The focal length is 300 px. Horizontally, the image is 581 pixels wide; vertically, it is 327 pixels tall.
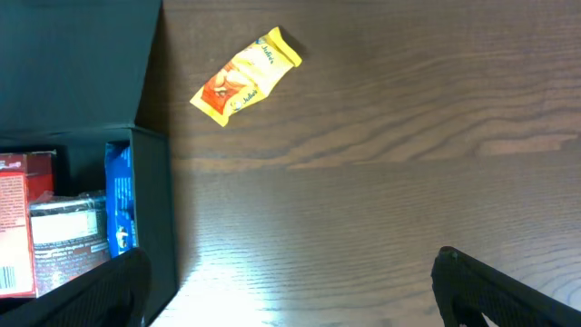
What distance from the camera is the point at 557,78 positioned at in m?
0.349

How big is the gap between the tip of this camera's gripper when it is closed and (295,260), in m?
0.259

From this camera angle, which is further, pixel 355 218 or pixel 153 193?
pixel 355 218

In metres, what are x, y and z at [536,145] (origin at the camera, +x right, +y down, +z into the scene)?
(0.297, -0.020, 0.347)

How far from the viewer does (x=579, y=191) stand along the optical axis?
1.135 feet

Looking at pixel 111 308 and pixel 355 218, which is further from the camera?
pixel 355 218

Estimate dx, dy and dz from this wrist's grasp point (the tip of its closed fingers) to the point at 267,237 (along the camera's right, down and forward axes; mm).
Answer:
(-23, 52, 247)

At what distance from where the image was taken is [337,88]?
1.136 feet

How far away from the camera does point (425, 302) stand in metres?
0.341

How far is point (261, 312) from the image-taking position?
33.9 cm

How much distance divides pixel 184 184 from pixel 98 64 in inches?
6.02

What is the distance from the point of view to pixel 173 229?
0.339 m

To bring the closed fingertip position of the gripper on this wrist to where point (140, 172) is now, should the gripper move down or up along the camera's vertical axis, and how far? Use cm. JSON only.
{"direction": "up", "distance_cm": 2.6}

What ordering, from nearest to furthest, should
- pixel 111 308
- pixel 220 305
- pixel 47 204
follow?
pixel 111 308 → pixel 47 204 → pixel 220 305

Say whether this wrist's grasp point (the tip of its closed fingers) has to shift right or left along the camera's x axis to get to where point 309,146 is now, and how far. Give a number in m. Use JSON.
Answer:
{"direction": "right", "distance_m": 0.025}

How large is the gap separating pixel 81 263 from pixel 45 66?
20.2cm

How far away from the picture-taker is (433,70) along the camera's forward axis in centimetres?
34.8

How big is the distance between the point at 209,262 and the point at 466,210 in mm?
307

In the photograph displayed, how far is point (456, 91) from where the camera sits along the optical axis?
1.139ft

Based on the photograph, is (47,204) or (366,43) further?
(366,43)

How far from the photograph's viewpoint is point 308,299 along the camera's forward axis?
1.116ft

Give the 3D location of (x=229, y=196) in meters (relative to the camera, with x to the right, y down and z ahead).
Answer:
(-0.068, 0.040, 0.342)

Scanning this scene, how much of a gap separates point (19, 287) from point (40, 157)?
0.131 m

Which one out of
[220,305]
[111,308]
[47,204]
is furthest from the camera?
[220,305]

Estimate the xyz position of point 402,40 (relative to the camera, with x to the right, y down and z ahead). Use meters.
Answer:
(0.137, -0.145, 0.348)

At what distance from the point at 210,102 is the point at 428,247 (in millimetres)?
302

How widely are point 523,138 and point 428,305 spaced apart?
0.746ft
